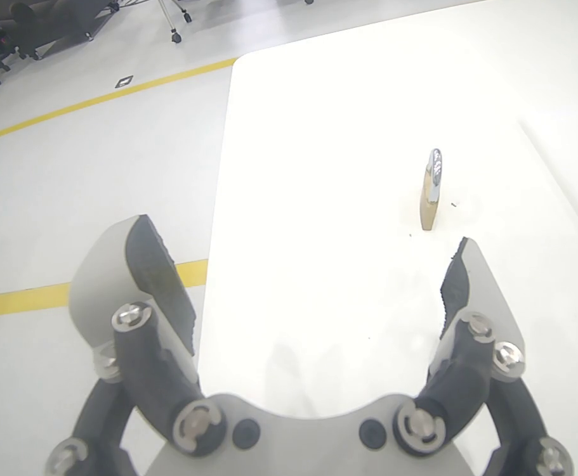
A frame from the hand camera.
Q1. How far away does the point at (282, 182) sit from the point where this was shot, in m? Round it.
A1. 0.32 m.

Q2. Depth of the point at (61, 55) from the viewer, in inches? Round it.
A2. 115 in.

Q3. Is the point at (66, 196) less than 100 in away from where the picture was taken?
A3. Yes.

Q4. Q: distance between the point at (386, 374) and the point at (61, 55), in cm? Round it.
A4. 401 cm.

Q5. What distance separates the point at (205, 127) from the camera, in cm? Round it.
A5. 159 cm.

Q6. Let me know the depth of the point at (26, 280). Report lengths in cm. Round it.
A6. 137 cm.

